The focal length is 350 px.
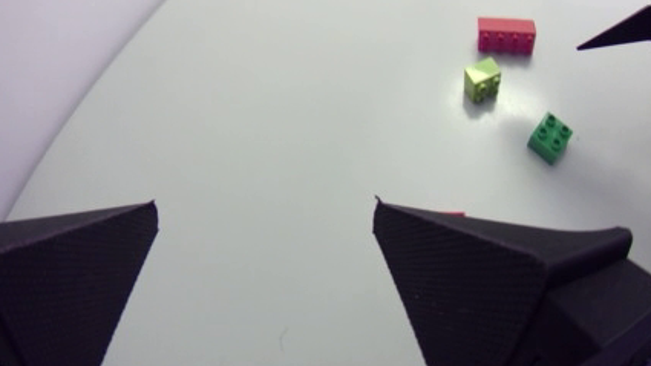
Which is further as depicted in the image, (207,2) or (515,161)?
(207,2)

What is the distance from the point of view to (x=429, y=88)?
1.060ft

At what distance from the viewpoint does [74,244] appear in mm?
58

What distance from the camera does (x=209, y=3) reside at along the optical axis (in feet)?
1.619

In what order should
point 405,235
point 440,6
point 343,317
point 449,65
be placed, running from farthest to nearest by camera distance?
point 440,6
point 449,65
point 343,317
point 405,235

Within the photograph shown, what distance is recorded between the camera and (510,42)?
0.292 meters

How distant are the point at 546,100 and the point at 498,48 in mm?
73

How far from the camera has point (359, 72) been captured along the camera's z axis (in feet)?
1.161

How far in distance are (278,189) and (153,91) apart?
26.9 centimetres

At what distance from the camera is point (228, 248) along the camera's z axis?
321mm

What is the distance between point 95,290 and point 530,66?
1.232 ft

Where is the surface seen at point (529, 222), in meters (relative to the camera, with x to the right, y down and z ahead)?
(0.169, 0.040, 0.252)

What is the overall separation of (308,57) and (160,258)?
0.281 metres

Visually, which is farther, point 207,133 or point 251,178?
point 207,133

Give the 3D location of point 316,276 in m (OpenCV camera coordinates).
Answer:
(-0.006, 0.079, 0.289)

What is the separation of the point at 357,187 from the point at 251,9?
1.047 feet

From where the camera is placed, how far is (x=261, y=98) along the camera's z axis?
379 millimetres

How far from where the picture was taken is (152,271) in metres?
0.334

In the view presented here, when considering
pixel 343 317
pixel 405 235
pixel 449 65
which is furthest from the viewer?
pixel 449 65

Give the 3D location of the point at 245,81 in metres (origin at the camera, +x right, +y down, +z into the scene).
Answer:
(-0.095, -0.121, 0.398)

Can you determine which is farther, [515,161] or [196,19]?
[196,19]

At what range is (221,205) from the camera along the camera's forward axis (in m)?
0.341

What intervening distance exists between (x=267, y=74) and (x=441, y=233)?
355mm
